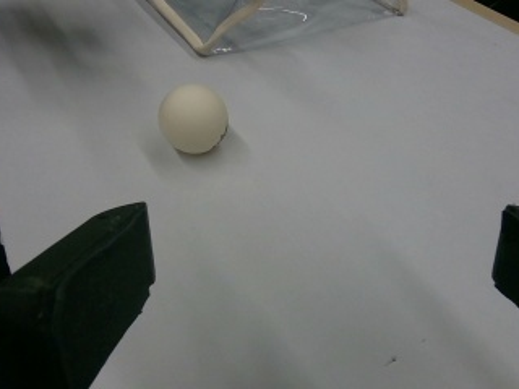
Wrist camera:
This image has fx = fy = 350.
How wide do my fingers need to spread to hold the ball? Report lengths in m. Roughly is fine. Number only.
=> 0.04
